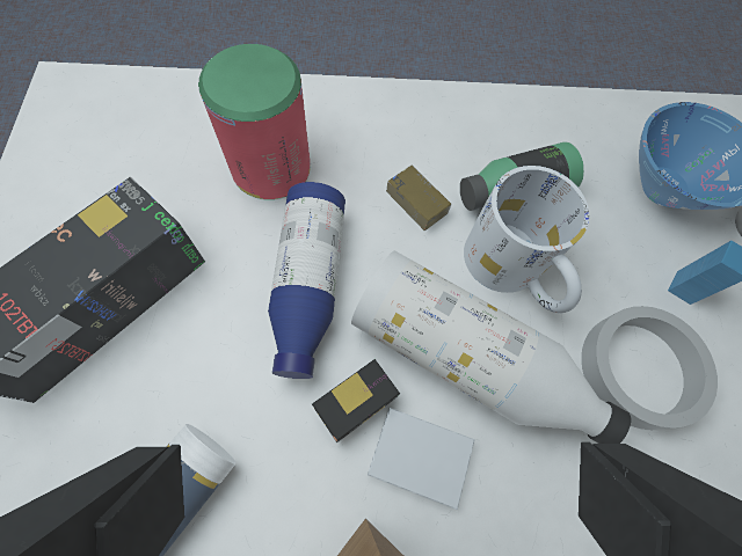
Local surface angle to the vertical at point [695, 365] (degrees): 0
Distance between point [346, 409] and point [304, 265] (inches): 4.3
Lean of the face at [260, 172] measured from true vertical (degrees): 0
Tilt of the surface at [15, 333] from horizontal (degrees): 0
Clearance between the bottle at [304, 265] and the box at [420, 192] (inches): 1.9
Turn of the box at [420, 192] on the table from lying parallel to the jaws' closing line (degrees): 50
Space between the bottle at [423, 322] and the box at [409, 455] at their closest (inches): 1.0
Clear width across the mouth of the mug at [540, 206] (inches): 2.5
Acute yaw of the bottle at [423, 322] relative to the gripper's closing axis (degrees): 31
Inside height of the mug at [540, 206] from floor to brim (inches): 3.2
